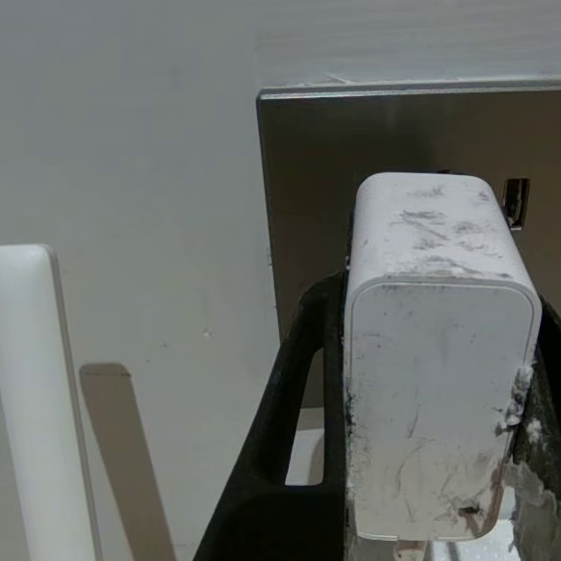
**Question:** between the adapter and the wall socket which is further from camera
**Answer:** The wall socket

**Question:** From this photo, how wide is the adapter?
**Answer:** 3.1 cm

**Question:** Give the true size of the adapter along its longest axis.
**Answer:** 7.3 cm

